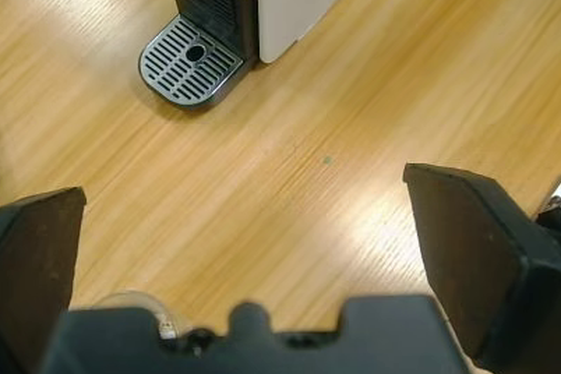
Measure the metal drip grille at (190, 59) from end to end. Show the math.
Real size ≈ 7.4 cm
Edges: (163, 96), (209, 36)
Size in pixels = √((209 − 163)² + (96 − 36)²) = 76 px
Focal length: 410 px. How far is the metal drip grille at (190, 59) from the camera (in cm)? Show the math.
Distance from the camera = focal length × real size ÷ size in pixels = 410 × 7.4 ÷ 76 = 39.9 cm
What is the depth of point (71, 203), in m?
0.12
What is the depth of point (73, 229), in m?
0.12
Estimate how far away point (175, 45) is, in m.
0.39
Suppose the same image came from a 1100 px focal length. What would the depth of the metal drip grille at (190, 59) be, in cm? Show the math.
Distance from the camera = focal length × real size ÷ size in pixels = 1100 × 7.4 ÷ 76 = 107.1 cm
